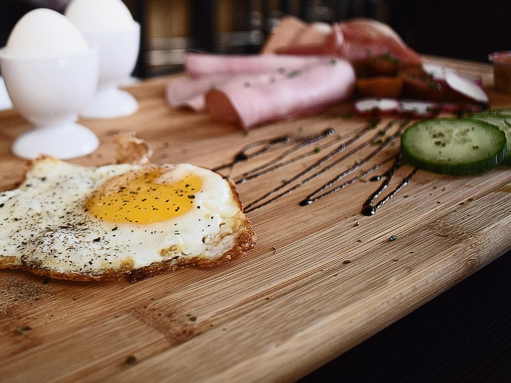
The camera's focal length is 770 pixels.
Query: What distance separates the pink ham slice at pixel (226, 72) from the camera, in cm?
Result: Approx. 47.8 cm
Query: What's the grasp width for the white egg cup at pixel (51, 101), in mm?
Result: Approx. 48 mm
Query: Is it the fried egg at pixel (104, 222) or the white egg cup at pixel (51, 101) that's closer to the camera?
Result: The fried egg
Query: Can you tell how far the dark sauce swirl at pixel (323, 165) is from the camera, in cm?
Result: Approx. 36.2 cm
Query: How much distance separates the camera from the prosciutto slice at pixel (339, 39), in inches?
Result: Approx. 18.9 in
